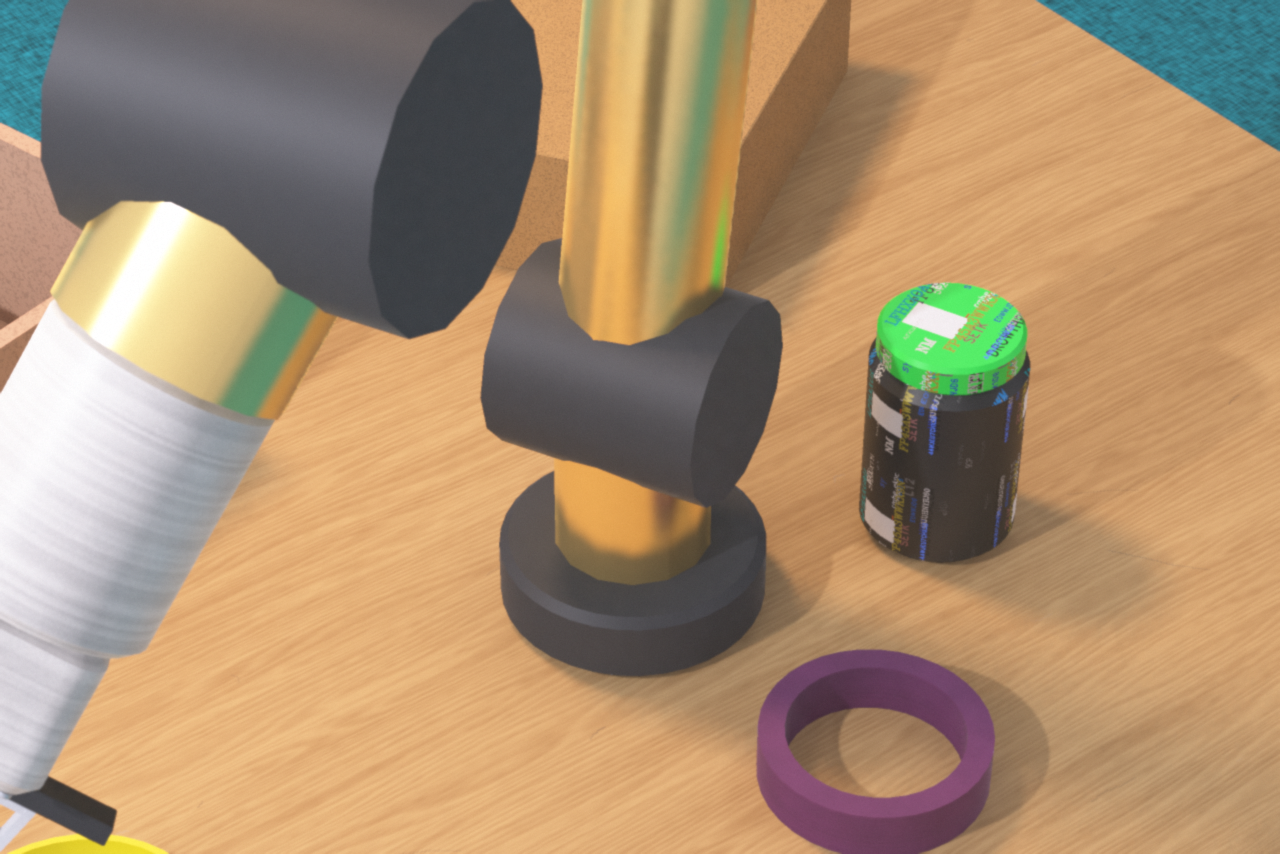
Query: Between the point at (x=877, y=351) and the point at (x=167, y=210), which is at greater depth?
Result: the point at (x=877, y=351)
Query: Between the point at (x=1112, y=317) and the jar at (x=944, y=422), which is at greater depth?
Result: the point at (x=1112, y=317)
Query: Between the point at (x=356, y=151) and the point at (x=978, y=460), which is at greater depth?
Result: the point at (x=978, y=460)
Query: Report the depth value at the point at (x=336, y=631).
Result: 133 centimetres
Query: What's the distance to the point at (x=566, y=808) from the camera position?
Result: 125 centimetres
